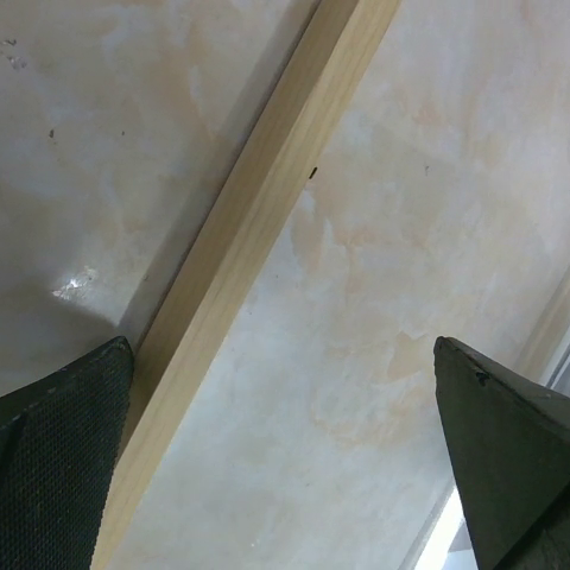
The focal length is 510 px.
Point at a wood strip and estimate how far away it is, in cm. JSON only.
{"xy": [333, 54], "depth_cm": 14.9}
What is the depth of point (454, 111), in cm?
21.4
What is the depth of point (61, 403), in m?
0.10
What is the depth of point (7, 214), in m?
0.12
